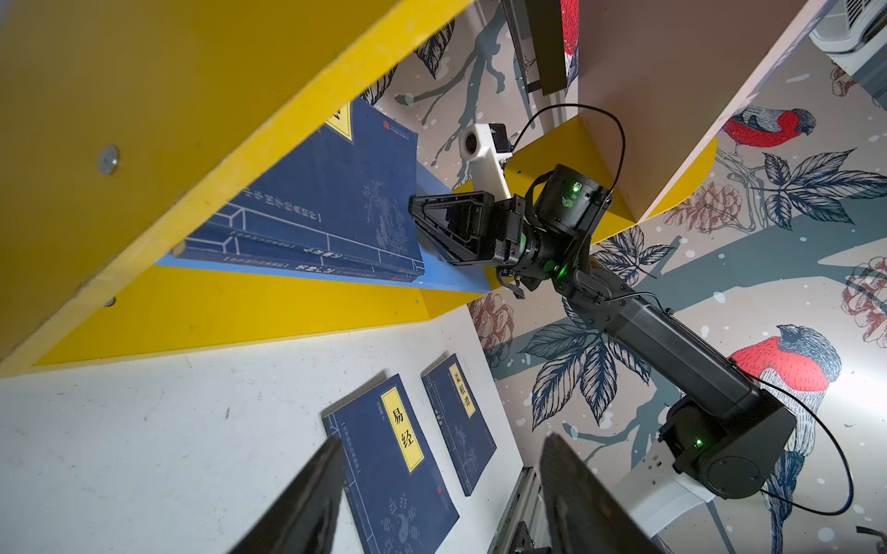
Input: If the image is read out row by row starting from the top, is the top navy book located at (x=331, y=199) reached after the yellow label located at (x=411, y=451)? Format: JSON
Output: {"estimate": "no"}
Input: To make 'the yellow label located at (x=411, y=451) is ___ the camera than the top navy book located at (x=331, y=199)' false, which would you put in the blank, farther from or closer to? Format: JSON
Output: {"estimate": "closer to"}
